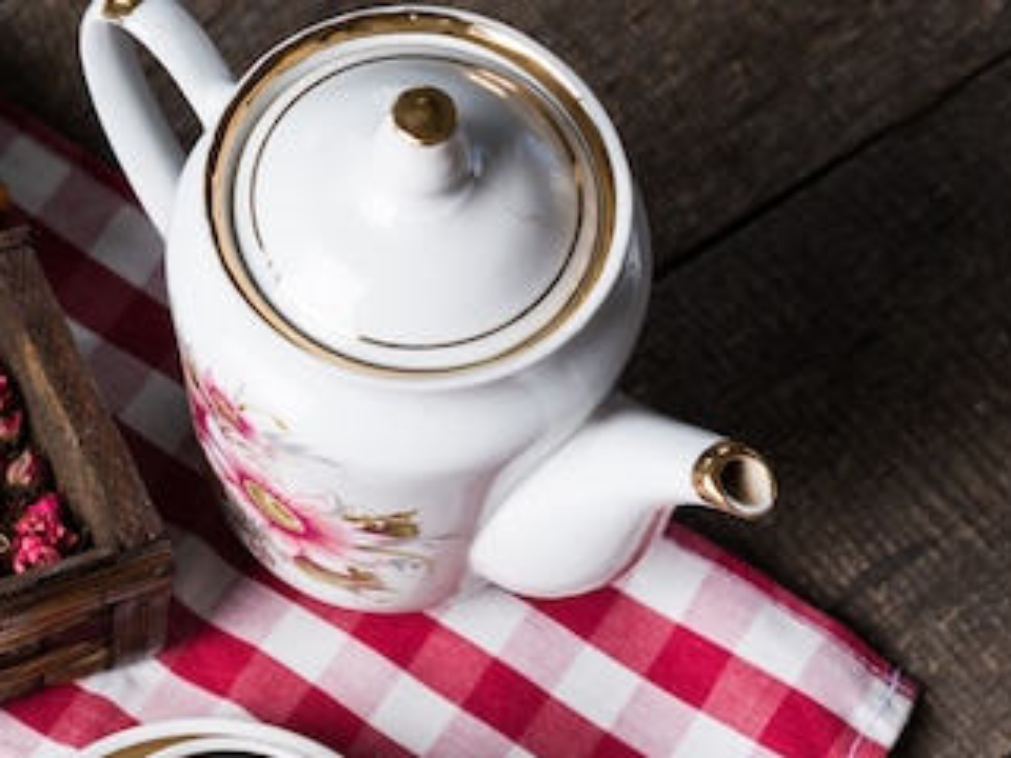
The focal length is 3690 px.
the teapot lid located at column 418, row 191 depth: 35.7 in.
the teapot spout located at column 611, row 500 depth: 37.8 in.
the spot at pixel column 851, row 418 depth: 43.6 in.
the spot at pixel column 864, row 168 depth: 44.4 in.
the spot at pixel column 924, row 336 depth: 43.8 in.
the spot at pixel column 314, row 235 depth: 36.4 in.
